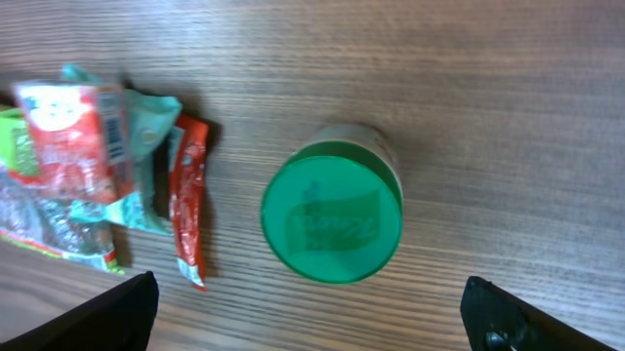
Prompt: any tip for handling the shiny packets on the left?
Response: pinch gently, don't crush them

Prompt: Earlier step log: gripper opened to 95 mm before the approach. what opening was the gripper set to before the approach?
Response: 95 mm

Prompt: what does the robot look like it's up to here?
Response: It seems to be moving in to pick up the round container with the green top.

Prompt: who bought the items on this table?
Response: Can't tell who bought them from a photo.

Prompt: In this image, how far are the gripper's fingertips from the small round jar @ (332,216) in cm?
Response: Approx. 5.2 centimetres

